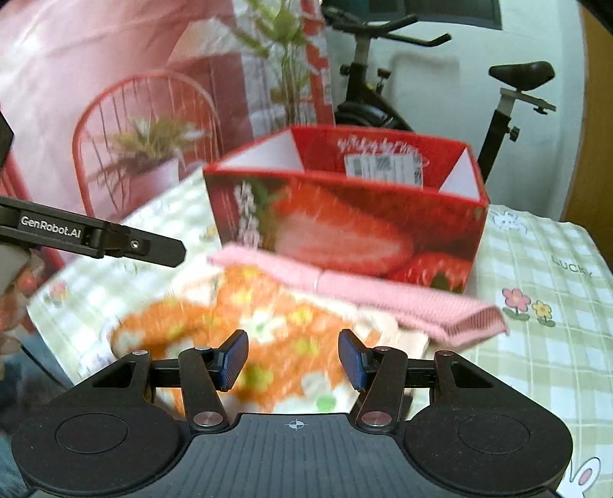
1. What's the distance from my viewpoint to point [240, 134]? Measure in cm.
About 78.3 centimetres.
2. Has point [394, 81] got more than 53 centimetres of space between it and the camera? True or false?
true
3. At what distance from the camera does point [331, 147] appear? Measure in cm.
The camera is 45.1 centimetres from point [331, 147].
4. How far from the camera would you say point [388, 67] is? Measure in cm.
105.6 centimetres, roughly.
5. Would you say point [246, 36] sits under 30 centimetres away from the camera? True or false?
false
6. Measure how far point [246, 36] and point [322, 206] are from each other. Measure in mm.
That's roughly 734 millimetres.
